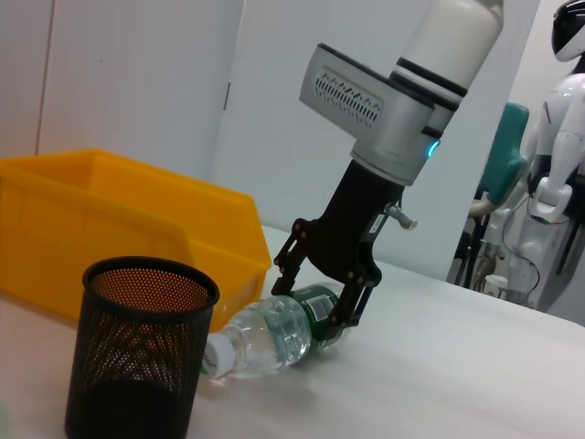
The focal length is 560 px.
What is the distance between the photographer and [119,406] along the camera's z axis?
0.326 metres

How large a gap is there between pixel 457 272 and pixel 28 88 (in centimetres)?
193.3

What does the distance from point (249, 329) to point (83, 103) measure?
0.923ft

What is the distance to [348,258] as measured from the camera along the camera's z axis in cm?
44.2

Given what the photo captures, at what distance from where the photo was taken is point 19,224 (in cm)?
46.3

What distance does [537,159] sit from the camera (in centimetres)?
192.0

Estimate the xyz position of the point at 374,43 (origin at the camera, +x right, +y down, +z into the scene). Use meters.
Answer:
(0.123, -0.248, 0.780)

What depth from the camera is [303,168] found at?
2.788ft

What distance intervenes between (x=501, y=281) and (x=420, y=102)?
5.658 feet

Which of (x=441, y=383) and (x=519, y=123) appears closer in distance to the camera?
(x=441, y=383)

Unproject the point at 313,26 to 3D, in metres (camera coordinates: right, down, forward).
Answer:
(0.040, -0.277, 0.795)

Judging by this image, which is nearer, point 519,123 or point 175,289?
point 175,289

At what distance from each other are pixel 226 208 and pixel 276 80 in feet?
1.159

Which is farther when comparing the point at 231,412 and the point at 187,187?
the point at 187,187

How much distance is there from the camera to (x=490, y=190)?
157.8 centimetres

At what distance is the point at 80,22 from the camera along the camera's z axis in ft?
1.658

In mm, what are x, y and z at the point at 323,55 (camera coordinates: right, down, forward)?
(27, -123, 413)

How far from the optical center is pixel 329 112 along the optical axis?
419mm

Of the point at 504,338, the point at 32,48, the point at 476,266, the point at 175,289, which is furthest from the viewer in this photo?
the point at 476,266

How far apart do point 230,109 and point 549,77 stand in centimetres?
177.4

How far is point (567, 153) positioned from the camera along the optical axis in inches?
69.02

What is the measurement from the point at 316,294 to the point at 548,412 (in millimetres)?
237

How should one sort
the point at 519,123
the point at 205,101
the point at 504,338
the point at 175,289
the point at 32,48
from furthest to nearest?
the point at 519,123 → the point at 205,101 → the point at 504,338 → the point at 32,48 → the point at 175,289
